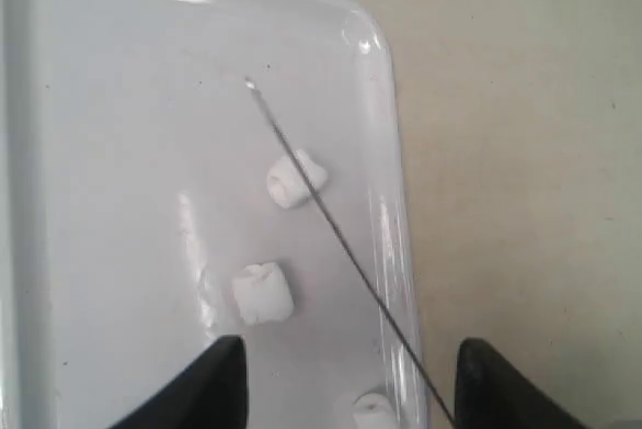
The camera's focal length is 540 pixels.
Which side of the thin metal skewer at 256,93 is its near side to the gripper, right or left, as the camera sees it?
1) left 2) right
2

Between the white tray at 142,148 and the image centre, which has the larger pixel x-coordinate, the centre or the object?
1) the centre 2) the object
1

